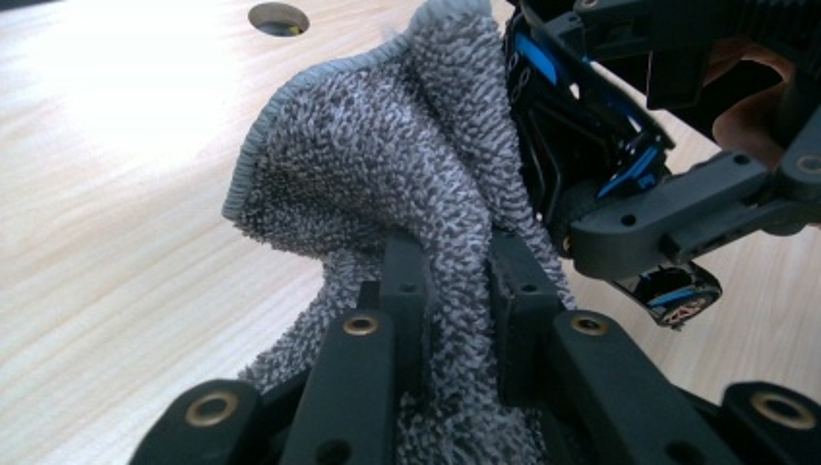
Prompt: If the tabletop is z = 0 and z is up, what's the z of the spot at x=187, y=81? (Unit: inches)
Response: 0.0 inches

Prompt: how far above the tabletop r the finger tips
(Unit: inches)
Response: 4.9 inches

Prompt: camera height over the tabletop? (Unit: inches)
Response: 8.6 inches

